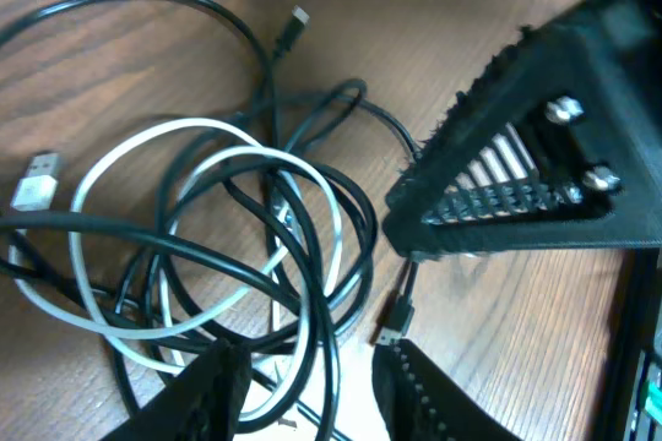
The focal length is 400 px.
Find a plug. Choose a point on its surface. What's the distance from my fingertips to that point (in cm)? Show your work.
Where the fingertips would meet: pixel (310, 361), depth ≈ 9.5 cm
Plug: pixel (32, 200), depth ≈ 16.8 cm
Forward = object depth − fingertip depth = 16.8 − 9.5 = 7.3 cm
Right of the fingertips ≈ -11.9 cm
Down from the fingertips ≈ -4.2 cm
Straight-line distance = √(forward² + right² + down²) = √(7.3² + (-11.9)² + (-4.2)²) = 14.6 cm
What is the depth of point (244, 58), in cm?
23.4
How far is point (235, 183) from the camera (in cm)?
21.5
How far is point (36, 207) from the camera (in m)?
0.169
